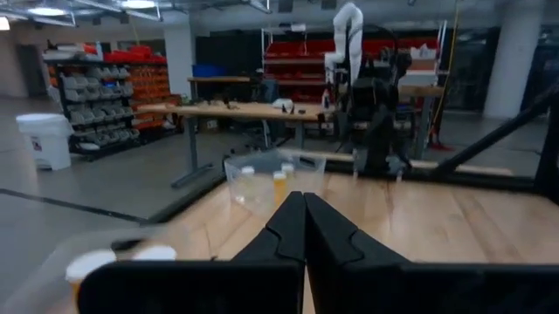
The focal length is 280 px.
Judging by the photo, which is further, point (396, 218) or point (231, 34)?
point (231, 34)

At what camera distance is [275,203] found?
56.8 cm

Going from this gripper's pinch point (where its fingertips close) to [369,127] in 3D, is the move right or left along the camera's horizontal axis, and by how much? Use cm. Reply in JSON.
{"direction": "right", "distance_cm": 15.2}

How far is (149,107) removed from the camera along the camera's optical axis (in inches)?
112.90

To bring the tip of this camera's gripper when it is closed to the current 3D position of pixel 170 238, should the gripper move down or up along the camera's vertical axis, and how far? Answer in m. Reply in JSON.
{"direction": "down", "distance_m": 0.111}

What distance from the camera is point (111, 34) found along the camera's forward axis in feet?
15.55

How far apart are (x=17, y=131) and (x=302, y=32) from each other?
4371 mm

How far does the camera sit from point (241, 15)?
4.68 meters

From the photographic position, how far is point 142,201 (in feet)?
8.24

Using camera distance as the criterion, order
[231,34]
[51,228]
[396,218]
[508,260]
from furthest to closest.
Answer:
1. [231,34]
2. [51,228]
3. [396,218]
4. [508,260]

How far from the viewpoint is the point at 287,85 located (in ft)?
12.37

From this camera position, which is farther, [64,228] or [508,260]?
[64,228]

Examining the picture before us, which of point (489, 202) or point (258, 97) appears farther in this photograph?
point (258, 97)

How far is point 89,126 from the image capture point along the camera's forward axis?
3.76 m

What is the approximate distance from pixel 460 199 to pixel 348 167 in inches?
10.54

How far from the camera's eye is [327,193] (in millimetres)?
645

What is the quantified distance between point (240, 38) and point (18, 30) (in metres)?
3.45

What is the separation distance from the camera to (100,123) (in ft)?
12.69

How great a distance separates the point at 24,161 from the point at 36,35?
237.2 centimetres

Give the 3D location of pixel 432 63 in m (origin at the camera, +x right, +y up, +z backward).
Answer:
(1.261, 0.807, -2.340)

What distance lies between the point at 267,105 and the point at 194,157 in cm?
98.2

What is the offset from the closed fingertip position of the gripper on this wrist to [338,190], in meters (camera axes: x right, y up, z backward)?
(0.122, -0.052, -0.546)

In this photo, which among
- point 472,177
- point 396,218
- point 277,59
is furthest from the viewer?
point 277,59

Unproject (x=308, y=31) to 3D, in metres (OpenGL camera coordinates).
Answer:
(0.399, 1.881, -4.136)

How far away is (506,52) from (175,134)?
5437 millimetres

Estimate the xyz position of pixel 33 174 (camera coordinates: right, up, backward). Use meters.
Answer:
(-2.777, -0.168, -3.134)

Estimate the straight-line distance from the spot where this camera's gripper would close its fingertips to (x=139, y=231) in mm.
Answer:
436
